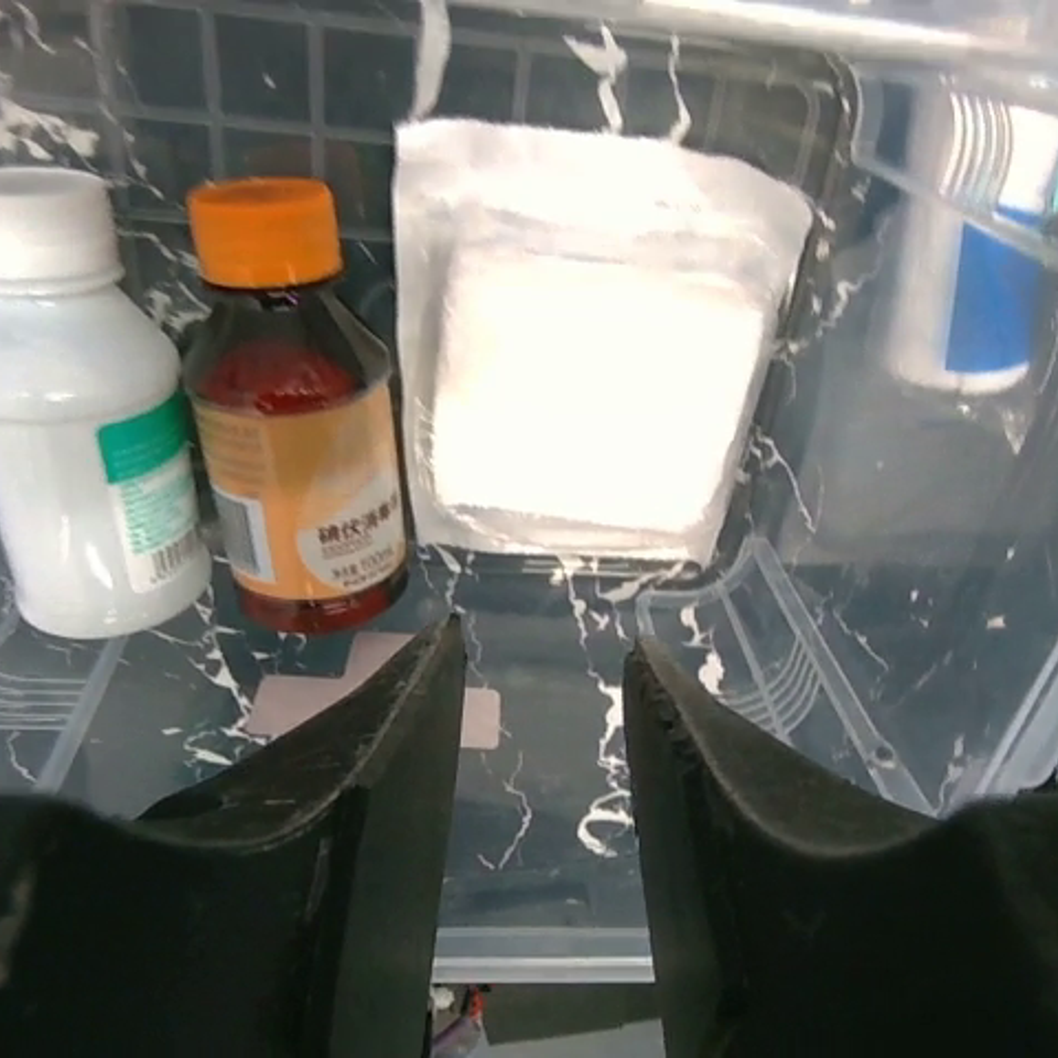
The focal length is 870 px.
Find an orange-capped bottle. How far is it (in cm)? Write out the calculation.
Position in the image: (285, 369)
Edges: (271, 179), (311, 632)
Apparent span = √((311 - 271)² + (632 - 179)²) = 455 px
Physical span ≈ 10.1 cm
Depth = focal length × physical span / apparent span = 870 × 10.1 / 455 = 19.3 cm
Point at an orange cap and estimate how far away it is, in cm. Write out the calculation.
Position in the image: (265, 232)
Edges: (195, 241), (335, 224)
Apparent span = √((335 - 195)² + (241 - 224)²) = 141 px
Physical span ≈ 2.7 cm
Depth = focal length × physical span / apparent span = 870 × 2.7 / 141 = 16.7 cm
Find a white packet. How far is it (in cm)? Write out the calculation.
Position in the image: (594, 281)
Edges: (567, 554), (607, 135)
Apparent span = √((607 - 567)² + (554 - 135)²) = 421 px
Physical span ≈ 10.6 cm
Depth = focal length × physical span / apparent span = 870 × 10.6 / 421 = 21.9 cm
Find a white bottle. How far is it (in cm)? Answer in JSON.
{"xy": [60, 375], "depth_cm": 17.3}
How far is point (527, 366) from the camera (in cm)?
21.2
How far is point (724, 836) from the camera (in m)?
0.07
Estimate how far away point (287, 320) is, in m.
0.18
